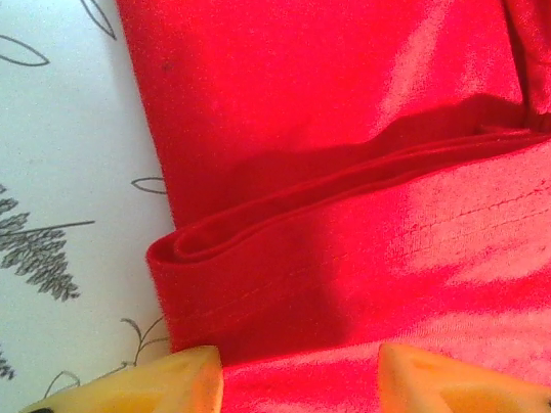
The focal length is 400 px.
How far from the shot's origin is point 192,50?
0.088m

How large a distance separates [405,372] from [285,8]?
3.29 inches

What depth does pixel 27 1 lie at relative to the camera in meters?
0.076

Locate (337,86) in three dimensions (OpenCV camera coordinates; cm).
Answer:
(1.6, -3.0, 10.0)

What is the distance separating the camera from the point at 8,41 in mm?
76

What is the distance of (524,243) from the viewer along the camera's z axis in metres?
0.124

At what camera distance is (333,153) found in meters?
0.102

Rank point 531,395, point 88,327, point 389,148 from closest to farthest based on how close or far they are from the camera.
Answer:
1. point 531,395
2. point 88,327
3. point 389,148

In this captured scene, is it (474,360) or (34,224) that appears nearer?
(34,224)

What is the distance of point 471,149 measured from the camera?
111mm

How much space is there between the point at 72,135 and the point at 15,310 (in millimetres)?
37

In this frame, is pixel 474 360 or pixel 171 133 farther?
pixel 474 360

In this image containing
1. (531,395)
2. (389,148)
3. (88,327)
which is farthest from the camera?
(389,148)

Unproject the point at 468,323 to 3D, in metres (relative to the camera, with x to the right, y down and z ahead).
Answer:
(0.061, 0.037, 0.123)

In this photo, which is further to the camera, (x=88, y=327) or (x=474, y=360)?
(x=474, y=360)

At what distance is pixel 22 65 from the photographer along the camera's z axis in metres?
0.077

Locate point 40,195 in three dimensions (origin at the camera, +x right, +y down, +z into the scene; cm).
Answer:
(-4.6, -0.2, 8.0)

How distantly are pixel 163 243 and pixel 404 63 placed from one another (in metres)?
0.077

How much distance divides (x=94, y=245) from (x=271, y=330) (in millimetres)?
46

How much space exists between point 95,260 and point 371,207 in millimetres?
65

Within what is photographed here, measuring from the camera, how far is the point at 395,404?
7.8 cm

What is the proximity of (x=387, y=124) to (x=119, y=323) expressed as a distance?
83mm

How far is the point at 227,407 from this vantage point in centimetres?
9.9
